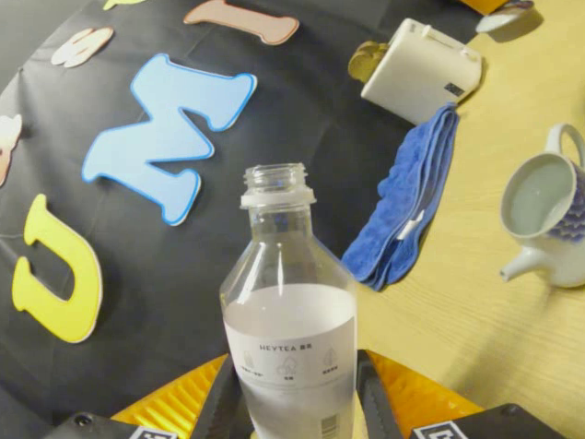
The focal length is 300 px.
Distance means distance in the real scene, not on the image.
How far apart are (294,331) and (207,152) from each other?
0.52 m

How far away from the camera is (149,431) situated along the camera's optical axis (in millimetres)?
58

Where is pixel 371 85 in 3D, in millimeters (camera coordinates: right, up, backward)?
(155, 299, -508)

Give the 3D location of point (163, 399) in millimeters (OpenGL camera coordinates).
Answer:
(-48, -76, -83)

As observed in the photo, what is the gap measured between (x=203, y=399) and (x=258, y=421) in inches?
1.74

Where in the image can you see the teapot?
[564,210]

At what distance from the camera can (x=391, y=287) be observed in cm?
40.6

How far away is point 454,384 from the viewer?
0.18 m

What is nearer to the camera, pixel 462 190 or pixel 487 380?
pixel 487 380

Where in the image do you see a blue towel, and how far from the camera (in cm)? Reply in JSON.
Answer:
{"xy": [405, 207], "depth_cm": 44.7}

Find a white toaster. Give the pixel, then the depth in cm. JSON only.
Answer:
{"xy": [423, 73], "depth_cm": 41.6}

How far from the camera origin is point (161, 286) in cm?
53.7

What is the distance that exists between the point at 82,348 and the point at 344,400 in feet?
2.33

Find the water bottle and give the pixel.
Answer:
(291, 327)

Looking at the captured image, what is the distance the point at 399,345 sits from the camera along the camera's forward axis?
295 millimetres

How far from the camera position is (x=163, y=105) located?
551 mm

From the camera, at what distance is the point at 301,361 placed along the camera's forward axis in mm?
98

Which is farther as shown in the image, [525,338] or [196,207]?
[196,207]

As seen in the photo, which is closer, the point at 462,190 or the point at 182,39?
the point at 462,190

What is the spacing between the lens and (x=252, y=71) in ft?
1.88

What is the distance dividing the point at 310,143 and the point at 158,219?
1.134 ft
